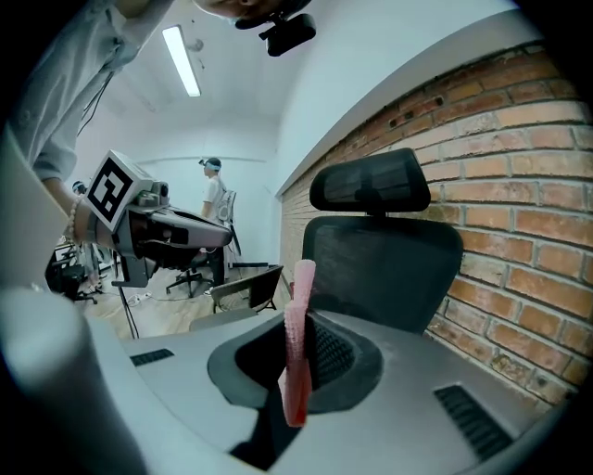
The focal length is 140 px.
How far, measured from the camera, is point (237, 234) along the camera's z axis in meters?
2.673

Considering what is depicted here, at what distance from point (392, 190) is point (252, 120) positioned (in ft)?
11.382

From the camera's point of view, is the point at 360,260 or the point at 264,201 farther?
the point at 264,201

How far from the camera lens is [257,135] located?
8.231 feet

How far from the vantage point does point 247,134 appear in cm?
245.8

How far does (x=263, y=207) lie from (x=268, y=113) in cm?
213.2

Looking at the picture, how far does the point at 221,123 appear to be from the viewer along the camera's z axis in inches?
89.20

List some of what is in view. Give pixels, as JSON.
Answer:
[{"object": "pink cloth", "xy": [297, 343]}]

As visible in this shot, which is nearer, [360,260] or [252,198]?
[360,260]

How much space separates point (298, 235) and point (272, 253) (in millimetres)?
1485

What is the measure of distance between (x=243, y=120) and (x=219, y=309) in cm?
351.2

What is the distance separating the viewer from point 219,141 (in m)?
2.322

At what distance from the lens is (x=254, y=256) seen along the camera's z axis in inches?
111.11

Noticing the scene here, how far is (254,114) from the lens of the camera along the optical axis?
7.895 ft

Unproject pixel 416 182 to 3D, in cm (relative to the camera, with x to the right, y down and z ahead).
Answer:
(24.9, -11.8, 23.1)

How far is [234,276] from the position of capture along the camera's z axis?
2372 mm

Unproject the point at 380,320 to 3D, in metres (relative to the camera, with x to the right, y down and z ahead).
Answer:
(0.220, 0.222, 0.312)

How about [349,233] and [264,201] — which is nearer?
[349,233]
